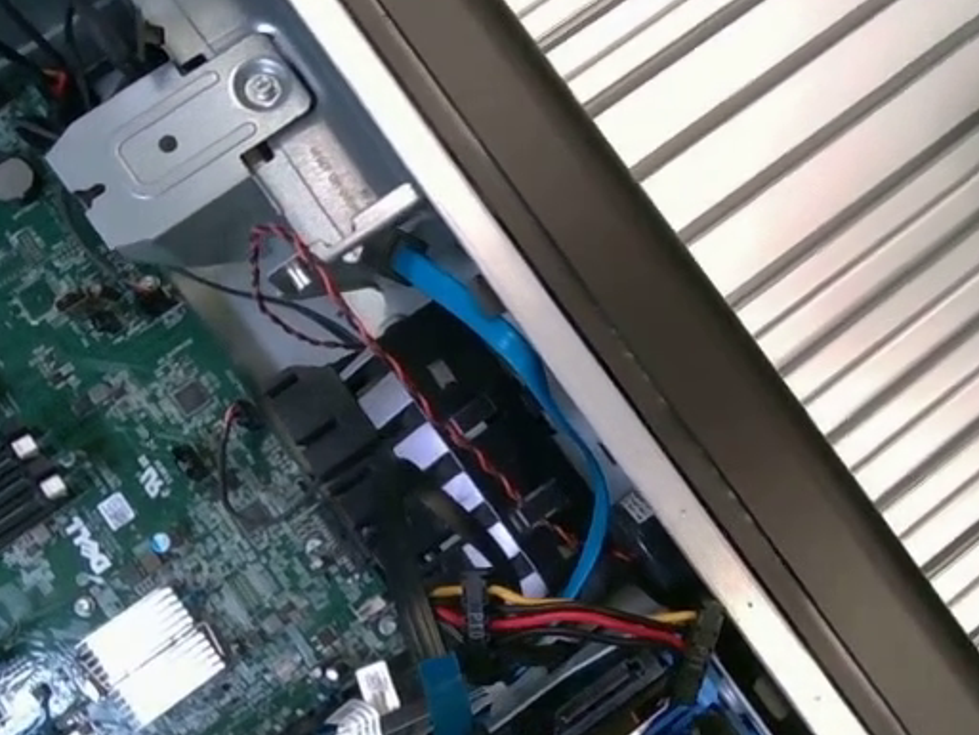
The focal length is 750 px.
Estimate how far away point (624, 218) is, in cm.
18.7
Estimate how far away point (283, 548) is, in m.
0.328
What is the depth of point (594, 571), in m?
0.246
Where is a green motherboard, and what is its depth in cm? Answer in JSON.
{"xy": [121, 386], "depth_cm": 32.8}
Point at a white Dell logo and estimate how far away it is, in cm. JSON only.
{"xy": [83, 539], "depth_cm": 32.2}
